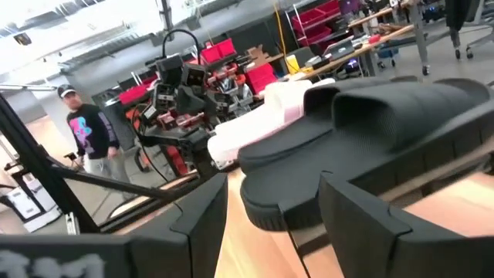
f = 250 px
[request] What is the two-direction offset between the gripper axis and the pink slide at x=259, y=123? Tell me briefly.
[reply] Move 0.007 meters to the right and 0.058 meters down.
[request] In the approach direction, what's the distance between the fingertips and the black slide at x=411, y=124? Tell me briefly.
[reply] The black slide at x=411, y=124: 0.067 meters.
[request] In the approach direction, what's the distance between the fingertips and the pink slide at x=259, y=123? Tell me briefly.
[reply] The pink slide at x=259, y=123: 0.283 meters.
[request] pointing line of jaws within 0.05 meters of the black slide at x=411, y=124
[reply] Nope.
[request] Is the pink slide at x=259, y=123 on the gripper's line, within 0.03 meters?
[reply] Nope.
